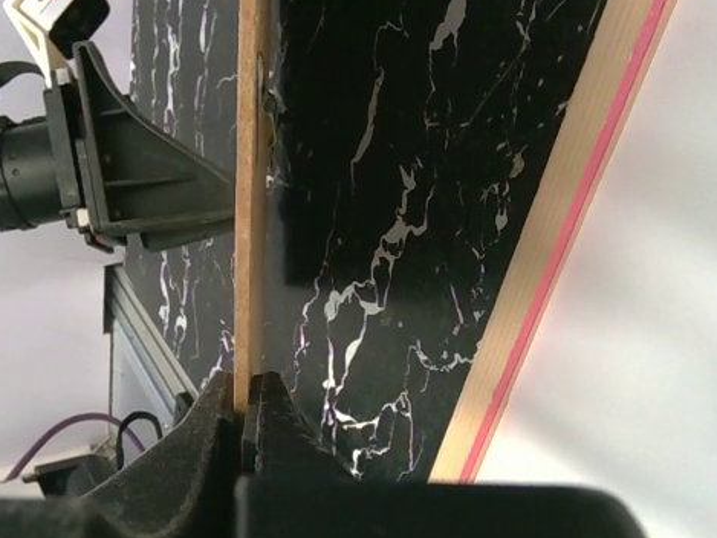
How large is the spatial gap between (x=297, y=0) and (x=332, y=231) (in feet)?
0.414

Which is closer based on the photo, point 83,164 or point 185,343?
point 83,164

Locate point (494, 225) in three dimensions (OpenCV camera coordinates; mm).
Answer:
(53, -17, 275)

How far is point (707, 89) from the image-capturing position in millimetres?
200

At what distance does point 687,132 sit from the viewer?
0.675 feet

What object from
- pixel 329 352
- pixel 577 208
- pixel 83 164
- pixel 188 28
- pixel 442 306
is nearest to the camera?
pixel 577 208

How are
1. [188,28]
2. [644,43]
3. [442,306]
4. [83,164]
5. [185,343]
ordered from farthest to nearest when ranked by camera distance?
[185,343], [188,28], [83,164], [442,306], [644,43]

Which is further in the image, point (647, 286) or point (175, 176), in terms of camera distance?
point (175, 176)

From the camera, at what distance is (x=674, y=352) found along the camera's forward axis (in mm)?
215

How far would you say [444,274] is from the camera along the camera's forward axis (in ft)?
0.983

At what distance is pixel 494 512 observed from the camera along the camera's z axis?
0.034 m

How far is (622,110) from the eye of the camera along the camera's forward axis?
21.4cm

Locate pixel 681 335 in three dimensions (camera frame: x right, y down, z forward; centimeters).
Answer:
(9.7, 2.1, 21.3)

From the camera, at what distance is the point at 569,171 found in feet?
0.732

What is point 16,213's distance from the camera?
34.6cm

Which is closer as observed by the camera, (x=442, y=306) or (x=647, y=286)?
(x=647, y=286)

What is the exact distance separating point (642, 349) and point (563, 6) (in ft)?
0.386

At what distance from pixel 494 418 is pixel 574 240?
79 mm

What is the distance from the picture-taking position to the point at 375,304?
343mm

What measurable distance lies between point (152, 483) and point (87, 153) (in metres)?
0.283

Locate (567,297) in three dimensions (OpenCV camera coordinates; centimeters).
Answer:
(7.2, 1.0, 24.1)

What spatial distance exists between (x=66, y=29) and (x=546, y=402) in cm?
31.6

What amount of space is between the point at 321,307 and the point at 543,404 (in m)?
0.160
